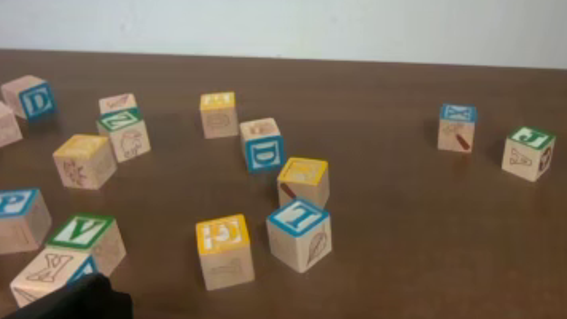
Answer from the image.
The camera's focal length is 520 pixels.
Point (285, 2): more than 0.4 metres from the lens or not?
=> Yep.
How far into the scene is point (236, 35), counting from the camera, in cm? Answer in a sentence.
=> The distance from the camera to point (236, 35) is 64.8 centimetres.
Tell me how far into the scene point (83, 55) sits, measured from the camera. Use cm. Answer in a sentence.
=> Measured from the camera, point (83, 55) is 69.8 centimetres away.
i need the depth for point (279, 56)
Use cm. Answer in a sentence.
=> Seen from the camera, point (279, 56) lies at a depth of 65.1 centimetres.
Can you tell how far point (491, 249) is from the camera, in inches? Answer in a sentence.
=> The camera is separated from point (491, 249) by 13.5 inches.
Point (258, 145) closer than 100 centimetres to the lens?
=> Yep.
